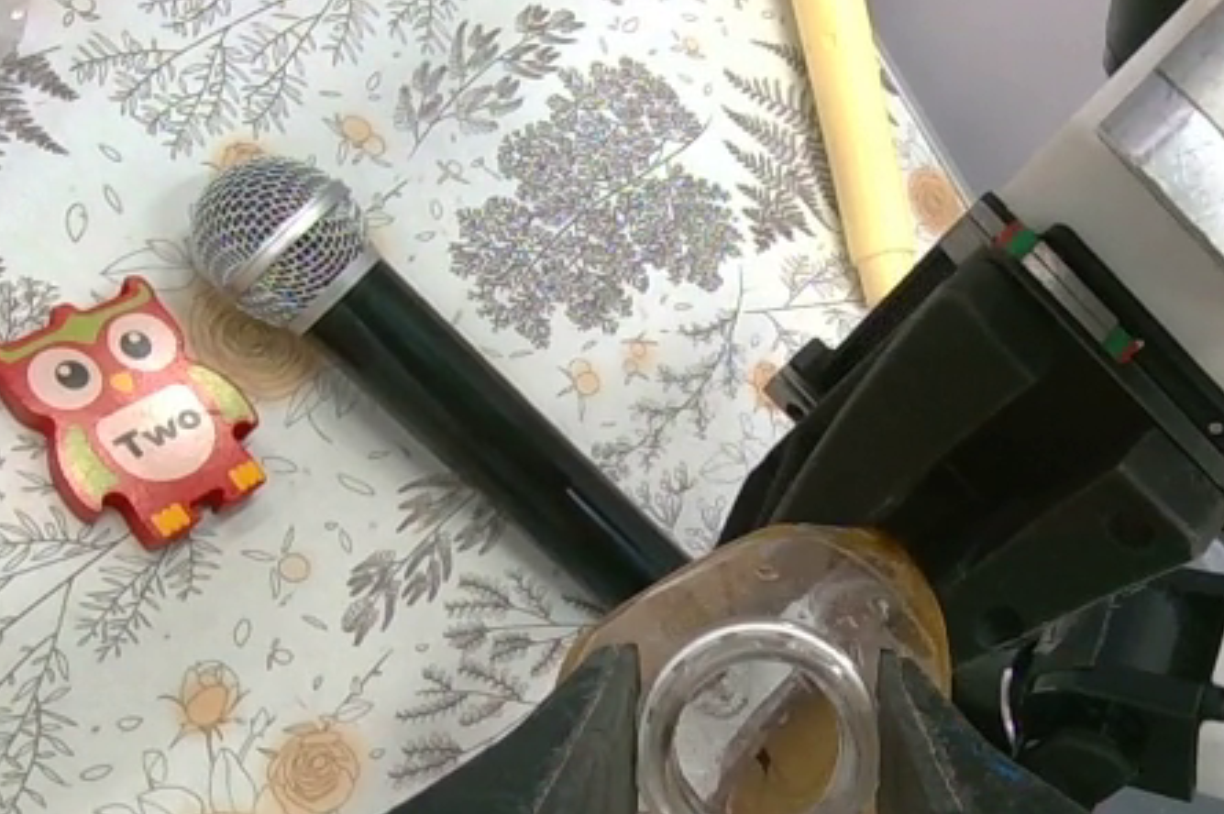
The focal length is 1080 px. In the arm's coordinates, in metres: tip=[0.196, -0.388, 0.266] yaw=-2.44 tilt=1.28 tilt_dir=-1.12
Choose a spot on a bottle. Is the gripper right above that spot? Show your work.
Bottle: at (766, 636)
Going straight down, the gripper lands at: (760, 679)
Error right in the image ~ -0.001 m
Error up in the image ~ 0.005 m
Image right, in the arm's axes = (cos(yaw), sin(yaw)) = (cos(-2.44), sin(-2.44)) = (-0.764, -0.645)
Image up, in the arm's axes = (-sin(yaw), cos(yaw)) = (0.645, -0.764)
Move = error right * image right + error up * image up = -0.001 * (-0.764, -0.645) + 0.005 * (0.645, -0.764) = (0.004, -0.003) m
Target = tip + move = (0.196, -0.388) + (0.004, -0.003) = (0.200, -0.391) m
Length of the move = sqrt(0.004**2 + (-0.003)**2) = 0.005 m
Lined up (within 0.02 m)? 0.005 < 0.02, so yes
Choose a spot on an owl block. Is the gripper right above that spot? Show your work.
Owl block: at (147, 427)
Going straight down, the gripper lands at: (760, 679)
Error right in the image ~ -0.051 m
Error up in the image ~ 0.097 m
Image right, in the arm's axes = (cos(yaw), sin(yaw)) = (cos(-2.44), sin(-2.44)) = (-0.764, -0.645)
Image up, in the arm's axes = (-sin(yaw), cos(yaw)) = (0.645, -0.764)
Move = error right * image right + error up * image up = -0.051 * (-0.764, -0.645) + 0.097 * (0.645, -0.764) = (0.102, -0.041) m
Target = tip + move = (0.196, -0.388) + (0.102, -0.041) = (0.298, -0.429) m
Length of the move = sqrt(0.102**2 + (-0.041)**2) = 0.110 m
Lined up (within 0.02 m)? 0.110 >= 0.02, so no
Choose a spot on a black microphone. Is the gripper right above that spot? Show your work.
Black microphone: at (281, 243)
Going straight down, the gripper lands at: (760, 679)
Error right in the image ~ -0.032 m
Error up in the image ~ 0.150 m
Image right, in the arm's axes = (cos(yaw), sin(yaw)) = (cos(-2.44), sin(-2.44)) = (-0.764, -0.645)
Image up, in the arm's axes = (-sin(yaw), cos(yaw)) = (0.645, -0.764)
Move = error right * image right + error up * image up = -0.032 * (-0.764, -0.645) + 0.150 * (0.645, -0.764) = (0.121, -0.094) m
Target = tip + move = (0.196, -0.388) + (0.121, -0.094) = (0.317, -0.482) m
Length of the move = sqrt(0.121**2 + (-0.094)**2) = 0.153 m
Lined up (within 0.02 m)? 0.153 >= 0.02, so no
